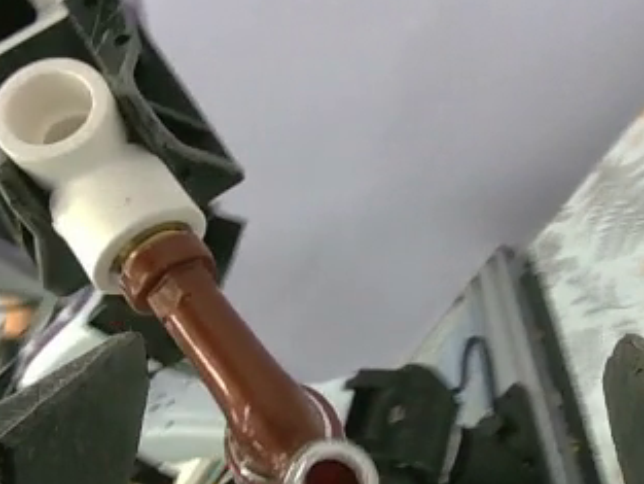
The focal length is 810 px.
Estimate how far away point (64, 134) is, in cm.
23.9
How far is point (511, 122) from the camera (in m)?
0.792
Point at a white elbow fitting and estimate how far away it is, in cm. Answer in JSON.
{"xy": [52, 120], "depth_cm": 23.5}
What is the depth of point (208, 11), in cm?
73.1
